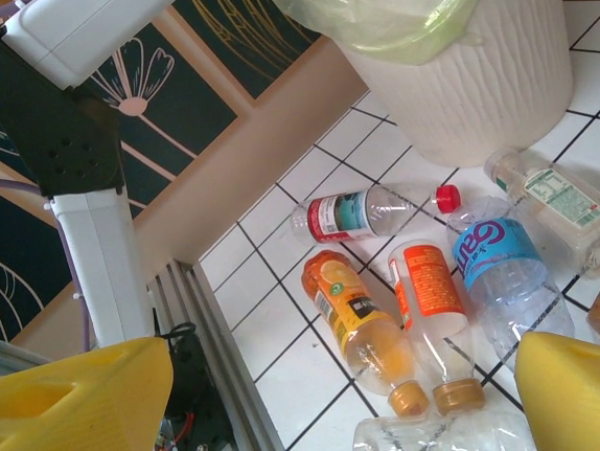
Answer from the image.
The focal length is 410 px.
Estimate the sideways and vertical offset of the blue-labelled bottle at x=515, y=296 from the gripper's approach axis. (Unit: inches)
5.7 to the right, 5.6 down

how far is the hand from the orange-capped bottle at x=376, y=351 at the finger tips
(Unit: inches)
12.5

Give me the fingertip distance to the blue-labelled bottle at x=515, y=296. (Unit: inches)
11.1

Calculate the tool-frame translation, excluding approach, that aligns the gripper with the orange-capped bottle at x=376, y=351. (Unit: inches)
1.5 to the right, 8.9 down

